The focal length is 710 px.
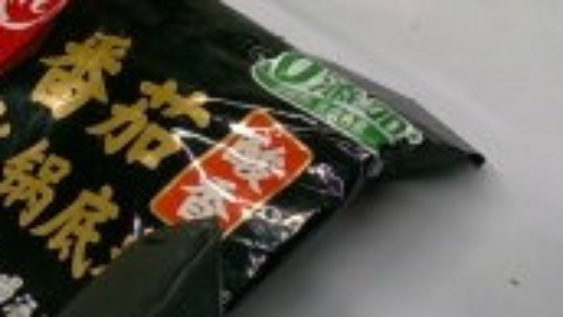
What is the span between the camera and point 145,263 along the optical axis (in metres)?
0.088

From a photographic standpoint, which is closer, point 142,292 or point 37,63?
point 142,292

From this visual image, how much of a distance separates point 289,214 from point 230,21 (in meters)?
0.058

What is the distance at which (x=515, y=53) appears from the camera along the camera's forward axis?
211 millimetres

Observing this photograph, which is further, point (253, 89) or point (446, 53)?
point (446, 53)

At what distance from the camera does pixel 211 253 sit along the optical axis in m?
0.094

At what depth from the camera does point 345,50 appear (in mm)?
221

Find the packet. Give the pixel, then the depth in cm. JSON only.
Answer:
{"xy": [86, 145], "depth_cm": 16.4}

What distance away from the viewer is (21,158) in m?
0.168

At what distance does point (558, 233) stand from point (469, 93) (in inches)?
2.11

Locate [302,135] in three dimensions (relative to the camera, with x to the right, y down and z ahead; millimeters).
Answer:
(5, -5, 157)

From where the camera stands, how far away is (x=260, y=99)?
0.534 feet

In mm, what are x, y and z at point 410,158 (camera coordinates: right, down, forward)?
(30, 0, 163)

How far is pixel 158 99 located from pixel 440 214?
0.073m

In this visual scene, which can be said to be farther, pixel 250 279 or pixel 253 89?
pixel 253 89

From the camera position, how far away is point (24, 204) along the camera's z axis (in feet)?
0.527

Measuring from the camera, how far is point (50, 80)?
0.581ft

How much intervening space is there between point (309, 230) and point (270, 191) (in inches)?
0.46
